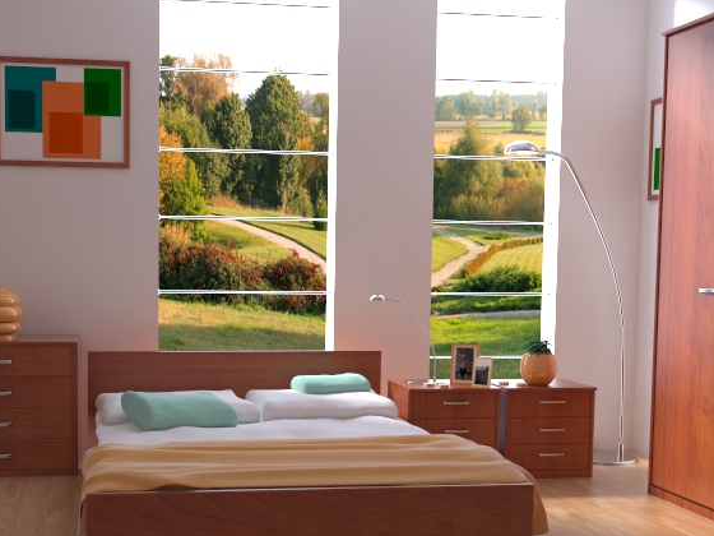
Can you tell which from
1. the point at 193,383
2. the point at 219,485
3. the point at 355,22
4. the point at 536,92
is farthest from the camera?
the point at 536,92

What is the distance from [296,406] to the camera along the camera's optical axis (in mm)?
4901

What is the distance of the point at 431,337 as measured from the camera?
7.92 metres

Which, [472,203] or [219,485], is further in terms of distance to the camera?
[472,203]

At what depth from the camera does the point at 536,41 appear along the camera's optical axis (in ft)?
25.8

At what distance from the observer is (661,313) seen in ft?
16.3

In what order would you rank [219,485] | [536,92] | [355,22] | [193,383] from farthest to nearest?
[536,92]
[355,22]
[193,383]
[219,485]

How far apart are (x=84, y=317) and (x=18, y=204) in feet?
2.06

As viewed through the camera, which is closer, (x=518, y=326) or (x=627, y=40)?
(x=627, y=40)

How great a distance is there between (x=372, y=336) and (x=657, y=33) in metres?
2.14

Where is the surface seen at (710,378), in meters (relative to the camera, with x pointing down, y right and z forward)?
(0.44, 1.40, 4.57)

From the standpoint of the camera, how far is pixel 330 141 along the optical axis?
5.90 meters

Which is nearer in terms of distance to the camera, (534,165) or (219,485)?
(219,485)

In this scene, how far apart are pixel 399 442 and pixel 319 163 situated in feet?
13.0

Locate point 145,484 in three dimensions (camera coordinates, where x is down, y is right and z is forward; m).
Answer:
(0.67, -0.65, 3.43)

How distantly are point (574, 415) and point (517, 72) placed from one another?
325 cm

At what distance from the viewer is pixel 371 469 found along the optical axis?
3677 millimetres

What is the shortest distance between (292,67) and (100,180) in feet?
8.64

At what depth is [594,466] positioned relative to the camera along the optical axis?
5.65 m

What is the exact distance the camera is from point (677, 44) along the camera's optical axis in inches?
193

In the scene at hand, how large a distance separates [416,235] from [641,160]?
4.24ft

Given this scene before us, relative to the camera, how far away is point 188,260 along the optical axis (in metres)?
7.66

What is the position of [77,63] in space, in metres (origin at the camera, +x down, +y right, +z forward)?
(-0.99, -1.35, 5.45)
